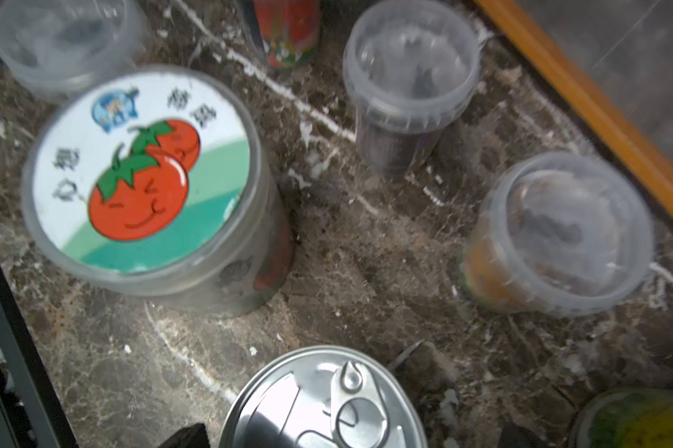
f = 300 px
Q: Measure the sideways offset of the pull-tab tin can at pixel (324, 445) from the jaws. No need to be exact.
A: 1 cm left
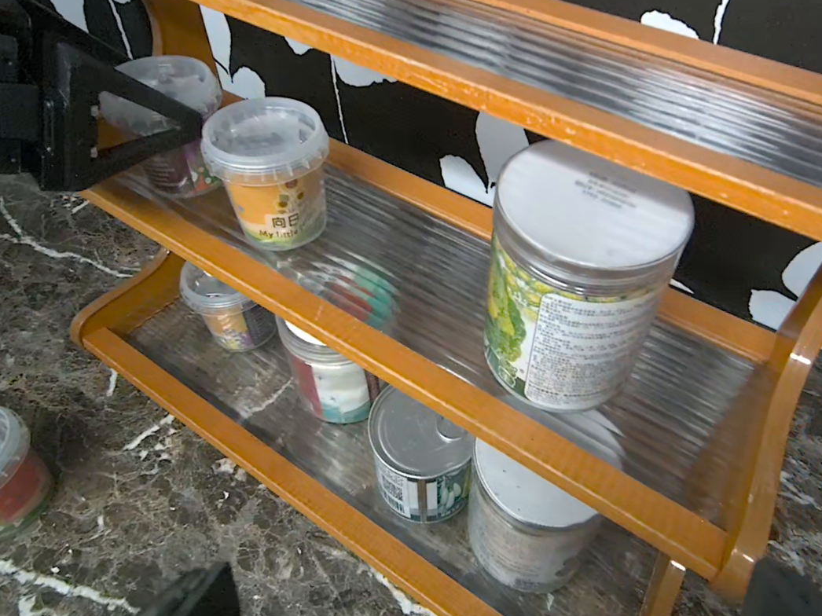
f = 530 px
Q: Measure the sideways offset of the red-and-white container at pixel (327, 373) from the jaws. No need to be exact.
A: 11 cm left
